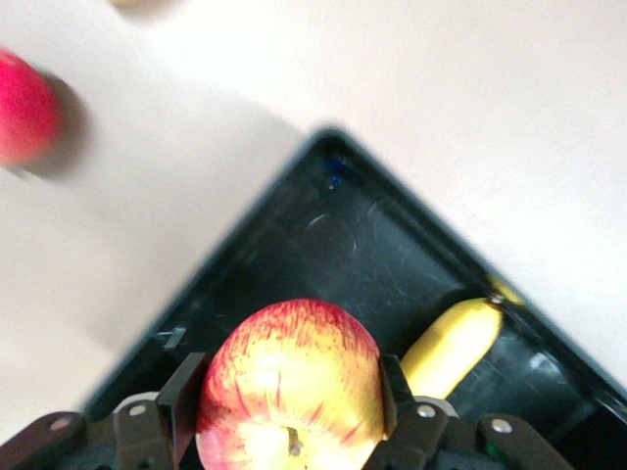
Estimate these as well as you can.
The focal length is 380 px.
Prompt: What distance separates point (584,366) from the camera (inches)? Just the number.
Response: 10.5

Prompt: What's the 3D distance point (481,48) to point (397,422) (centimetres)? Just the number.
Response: 26.6

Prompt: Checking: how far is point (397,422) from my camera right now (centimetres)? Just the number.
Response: 11.1

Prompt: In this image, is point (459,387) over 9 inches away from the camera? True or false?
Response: True.

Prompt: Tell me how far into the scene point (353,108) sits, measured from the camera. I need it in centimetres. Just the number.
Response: 28.4

